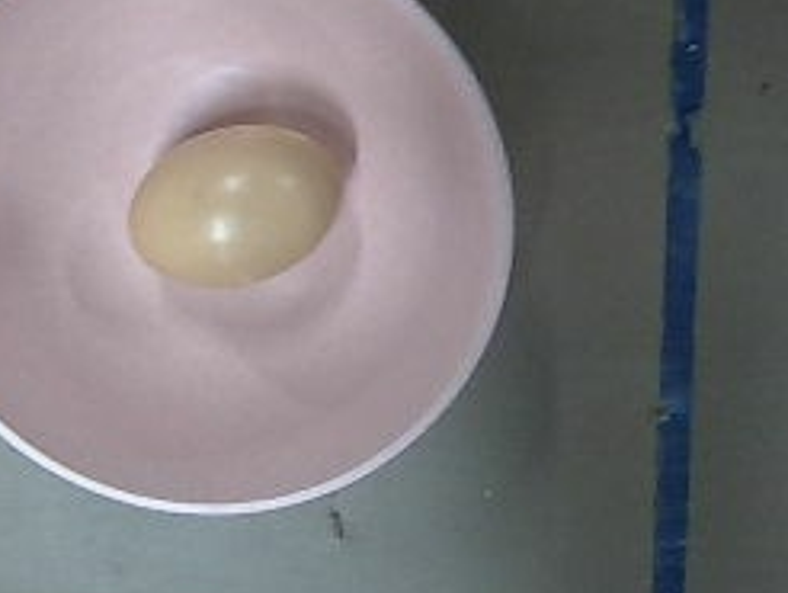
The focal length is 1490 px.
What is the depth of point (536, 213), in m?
0.429
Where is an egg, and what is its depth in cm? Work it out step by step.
Location: (238, 203)
Edges: (132, 206), (337, 206)
Apparent size = 337 - 132 = 205 px
Physical size ≈ 5.4 cm
Depth = focal length * physical size / apparent size = 1490 * 5.4 / 205 = 39.2 cm
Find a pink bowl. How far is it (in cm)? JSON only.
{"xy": [145, 33], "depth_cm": 39.4}
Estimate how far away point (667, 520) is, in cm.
45.5
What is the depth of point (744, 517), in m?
0.455
